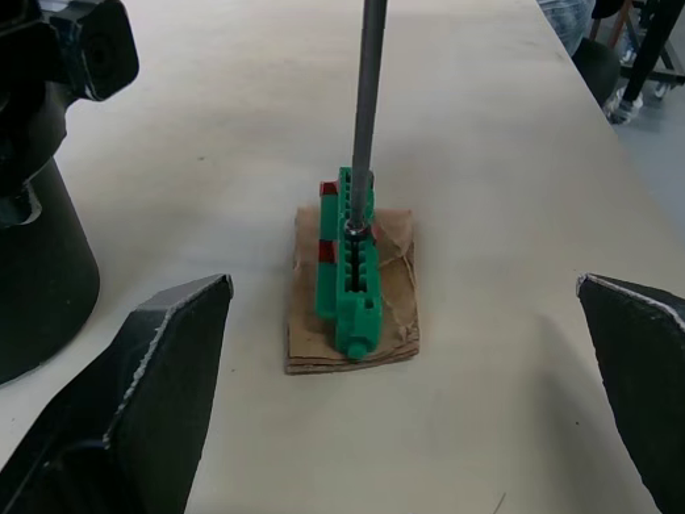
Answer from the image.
Measure the straight-line distance from the green block seen at (347, 267) to the point at (506, 128).
roughly 11.3 cm

Say the depth of the green block seen at (347, 267).
Depth: 10.4 cm.

Estimate the camera's range to the point at (506, 128).
The depth is 18.7 cm.

Next: the point at (28, 125) or the point at (598, 176), which is closer to the camera?
Pretty sure it's the point at (28, 125).

How far is the point at (207, 320) from where the picture was taken?
It's 8.8 cm away.

